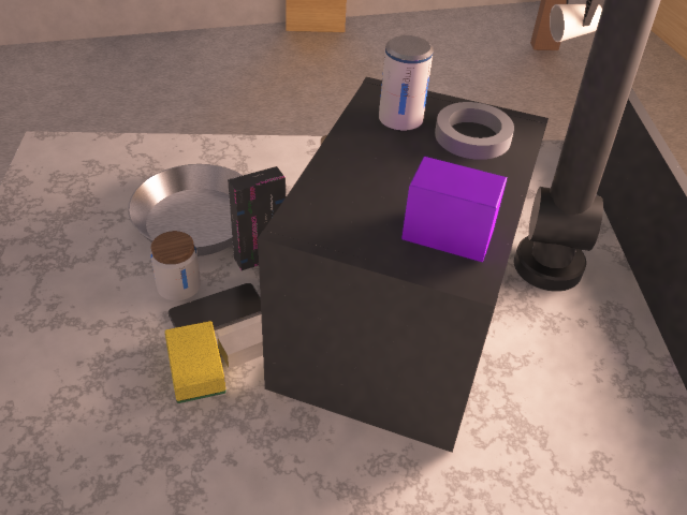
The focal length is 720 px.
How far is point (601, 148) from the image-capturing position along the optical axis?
111.5 cm

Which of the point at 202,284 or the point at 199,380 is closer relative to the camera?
the point at 199,380

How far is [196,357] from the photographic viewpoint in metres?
1.081

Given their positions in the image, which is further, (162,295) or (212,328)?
(162,295)

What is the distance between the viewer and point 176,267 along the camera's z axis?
3.793ft

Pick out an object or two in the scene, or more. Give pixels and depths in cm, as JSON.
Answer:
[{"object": "block", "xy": [452, 208], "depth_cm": 82.9}, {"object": "can", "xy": [405, 83], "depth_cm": 99.7}, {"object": "phone", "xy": [219, 308], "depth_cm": 119.7}, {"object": "pan", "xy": [186, 205], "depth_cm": 138.6}]

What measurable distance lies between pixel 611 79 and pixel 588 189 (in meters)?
0.185

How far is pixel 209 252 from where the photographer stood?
129.0cm

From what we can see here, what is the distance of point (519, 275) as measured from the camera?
4.265 feet

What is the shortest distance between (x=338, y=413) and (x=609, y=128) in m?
0.593

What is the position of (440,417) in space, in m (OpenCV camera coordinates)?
(0.133, 0.220, 0.989)

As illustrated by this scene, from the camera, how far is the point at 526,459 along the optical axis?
1.032 metres

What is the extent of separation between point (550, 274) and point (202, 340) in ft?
1.982

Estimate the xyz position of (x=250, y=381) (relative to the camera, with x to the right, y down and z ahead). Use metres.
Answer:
(-0.143, 0.191, 1.105)

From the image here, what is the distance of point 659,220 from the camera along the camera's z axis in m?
1.222

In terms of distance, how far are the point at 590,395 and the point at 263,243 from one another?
585 mm

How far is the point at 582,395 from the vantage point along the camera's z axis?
111.7 cm

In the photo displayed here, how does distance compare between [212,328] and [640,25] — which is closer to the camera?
[640,25]
